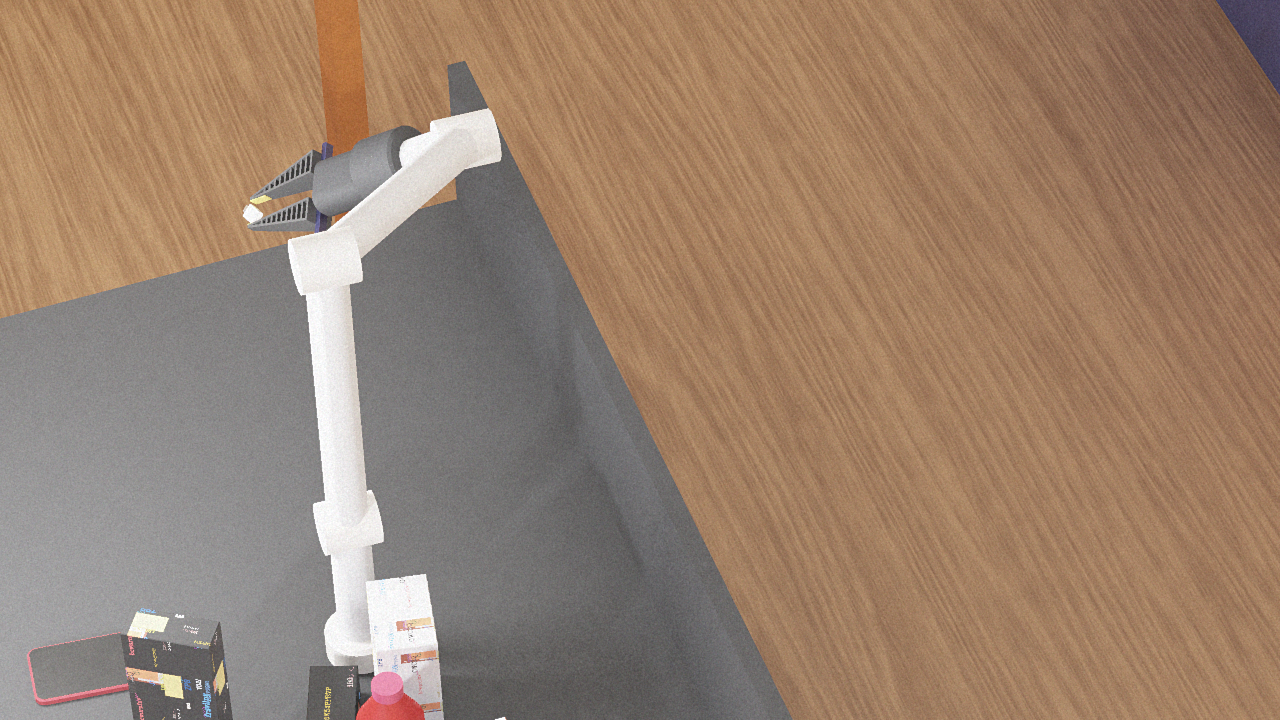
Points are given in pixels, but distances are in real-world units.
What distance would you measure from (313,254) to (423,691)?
508 mm

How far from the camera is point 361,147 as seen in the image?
4.695 m

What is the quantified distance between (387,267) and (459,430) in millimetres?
256

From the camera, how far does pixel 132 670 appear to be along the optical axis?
4.591 metres

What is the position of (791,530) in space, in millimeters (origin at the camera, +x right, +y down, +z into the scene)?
(179, 201, 5690)

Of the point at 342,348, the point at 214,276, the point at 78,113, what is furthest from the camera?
the point at 78,113

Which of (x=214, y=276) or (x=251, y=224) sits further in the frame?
(x=214, y=276)

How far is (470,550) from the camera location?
486.9 cm

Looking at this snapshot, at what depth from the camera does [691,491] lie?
573.8 cm

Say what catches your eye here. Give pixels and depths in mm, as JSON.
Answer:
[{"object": "box", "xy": [406, 638], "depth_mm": 4589}]

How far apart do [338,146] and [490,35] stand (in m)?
0.494

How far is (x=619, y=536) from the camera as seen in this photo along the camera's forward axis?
4877 mm

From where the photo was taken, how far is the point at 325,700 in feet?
15.355

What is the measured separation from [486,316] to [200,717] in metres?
0.673

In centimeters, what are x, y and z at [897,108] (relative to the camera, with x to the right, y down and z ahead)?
(33.1, -32.3, 619.9)

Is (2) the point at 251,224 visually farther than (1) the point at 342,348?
Yes

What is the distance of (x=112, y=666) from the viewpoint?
4761 mm

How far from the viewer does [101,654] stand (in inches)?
187.88
